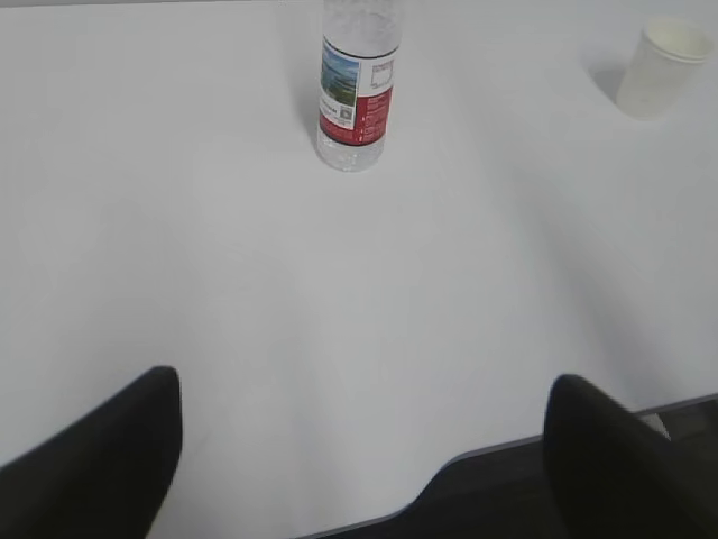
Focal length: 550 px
Input: The point at [223, 456] — depth, in cm? Say it as you would aloud.
Output: thirty-four centimetres
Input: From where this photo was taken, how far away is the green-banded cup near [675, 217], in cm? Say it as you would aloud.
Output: no green-banded cup in this image
Input: Locate a bottle with one point.
Output: [357, 96]
Input: distance camera the point at [526, 434]
Answer in cm. Say it as you would aloud.
Output: thirty-seven centimetres
Input: Do you have the cup in sight? Yes or no?
Output: yes
